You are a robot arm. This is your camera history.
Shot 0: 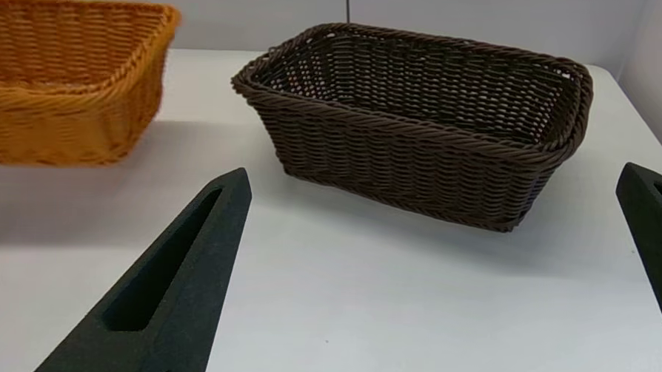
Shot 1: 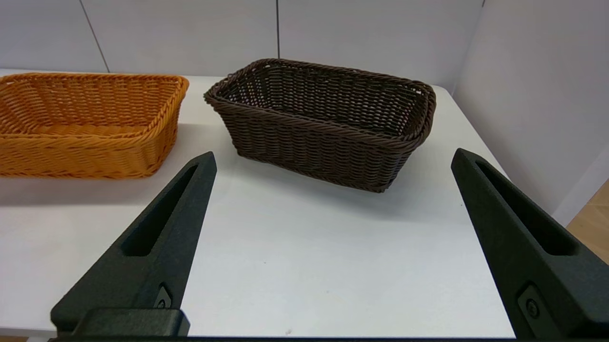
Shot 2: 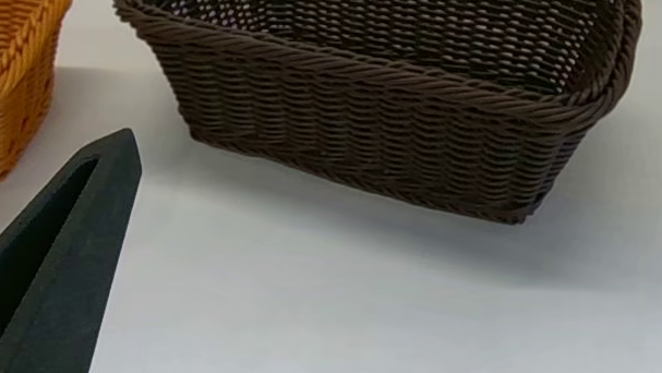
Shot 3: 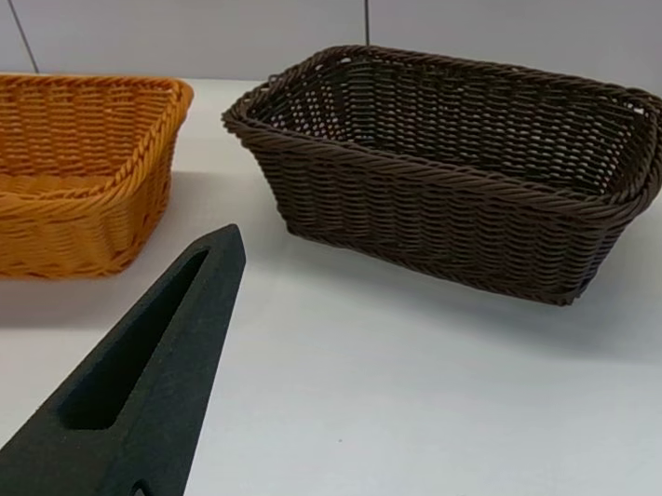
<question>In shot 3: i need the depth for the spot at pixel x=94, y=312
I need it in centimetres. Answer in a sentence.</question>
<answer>The distance between the lens and the spot at pixel x=94, y=312 is 40.6 centimeters.</answer>
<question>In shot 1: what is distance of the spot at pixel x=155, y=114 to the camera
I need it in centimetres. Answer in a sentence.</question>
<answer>The camera sees the spot at pixel x=155, y=114 at a depth of 49.8 centimeters.</answer>
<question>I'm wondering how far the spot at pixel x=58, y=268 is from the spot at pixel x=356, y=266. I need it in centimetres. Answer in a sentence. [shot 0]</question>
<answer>The spot at pixel x=356, y=266 and the spot at pixel x=58, y=268 sit about 22.2 centimeters from each other.</answer>
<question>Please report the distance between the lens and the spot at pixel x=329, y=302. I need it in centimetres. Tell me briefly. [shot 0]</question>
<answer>The depth of the spot at pixel x=329, y=302 is 33.1 centimeters.</answer>
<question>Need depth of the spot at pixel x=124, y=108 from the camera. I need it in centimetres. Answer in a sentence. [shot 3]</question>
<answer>From the look of it, the spot at pixel x=124, y=108 is 51.5 centimeters from the camera.</answer>
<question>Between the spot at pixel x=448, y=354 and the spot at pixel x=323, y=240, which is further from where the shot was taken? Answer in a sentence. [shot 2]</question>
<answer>Of the two, the spot at pixel x=323, y=240 and the spot at pixel x=448, y=354, the farther is the spot at pixel x=323, y=240.</answer>
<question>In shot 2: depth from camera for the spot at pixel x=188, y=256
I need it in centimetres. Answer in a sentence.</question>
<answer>The estimated depth of the spot at pixel x=188, y=256 from the camera is 37.0 centimeters.</answer>
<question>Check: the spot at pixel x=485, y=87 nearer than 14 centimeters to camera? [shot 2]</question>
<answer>No.</answer>
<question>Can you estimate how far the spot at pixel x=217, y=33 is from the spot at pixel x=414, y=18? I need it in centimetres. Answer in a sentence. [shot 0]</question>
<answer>The straight-line distance between the spot at pixel x=414, y=18 and the spot at pixel x=217, y=33 is 28.6 centimeters.</answer>
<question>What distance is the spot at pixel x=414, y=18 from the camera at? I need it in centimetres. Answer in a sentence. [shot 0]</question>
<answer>The picture puts the spot at pixel x=414, y=18 at a depth of 65.8 centimeters.</answer>
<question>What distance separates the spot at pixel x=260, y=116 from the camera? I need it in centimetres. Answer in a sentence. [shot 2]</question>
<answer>The z-distance from the camera to the spot at pixel x=260, y=116 is 40.5 centimeters.</answer>
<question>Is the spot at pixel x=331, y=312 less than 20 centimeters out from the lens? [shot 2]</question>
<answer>No.</answer>
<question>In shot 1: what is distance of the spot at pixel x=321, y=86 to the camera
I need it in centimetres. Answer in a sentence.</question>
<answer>Relative to the camera, the spot at pixel x=321, y=86 sits at a depth of 49.6 centimeters.</answer>
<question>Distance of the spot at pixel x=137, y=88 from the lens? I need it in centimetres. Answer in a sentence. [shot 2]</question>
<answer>Seen from the camera, the spot at pixel x=137, y=88 lies at a depth of 50.2 centimeters.</answer>
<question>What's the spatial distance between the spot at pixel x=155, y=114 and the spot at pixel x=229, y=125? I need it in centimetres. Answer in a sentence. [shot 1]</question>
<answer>From the spot at pixel x=155, y=114 to the spot at pixel x=229, y=125 it is 17.1 centimeters.</answer>
